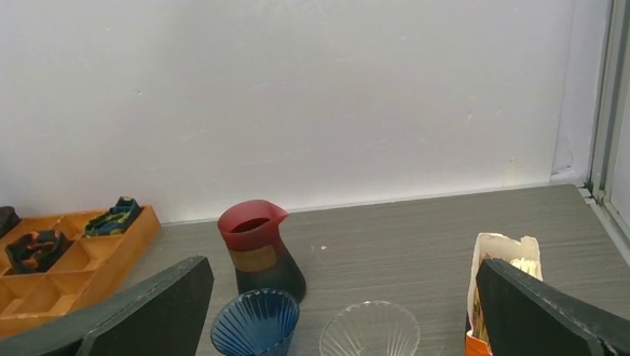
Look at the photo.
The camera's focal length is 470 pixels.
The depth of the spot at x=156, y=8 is 70.4 cm.
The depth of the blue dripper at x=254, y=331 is 51.1 cm.
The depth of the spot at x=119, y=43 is 73.8 cm.
